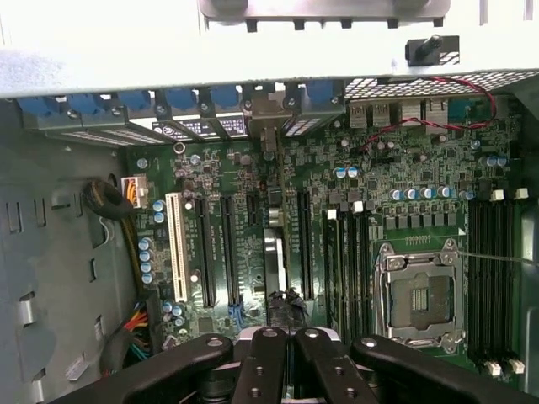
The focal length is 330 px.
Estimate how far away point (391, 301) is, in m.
0.279
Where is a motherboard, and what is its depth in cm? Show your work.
Pixel: (358, 225)
Opposite edges: (139, 247), (517, 238)
Size in pixels = √((517 − 139)² + (247 − 238)²) = 378 px
True size ≈ 31.5 cm
Depth = focal length × true size / size in pixels = 330 × 31.5 / 378 = 27.5 cm
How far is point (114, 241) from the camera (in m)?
0.245
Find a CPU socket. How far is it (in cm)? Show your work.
Pixel: (418, 285)
Opposite edges: (375, 297), (461, 296)
Size in pixels = √((461 − 375)² + (297 − 296)²) = 86 px
True size ≈ 7.6 cm
Depth = focal length × true size / size in pixels = 330 × 7.6 / 86 = 29.2 cm
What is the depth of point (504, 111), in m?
0.248
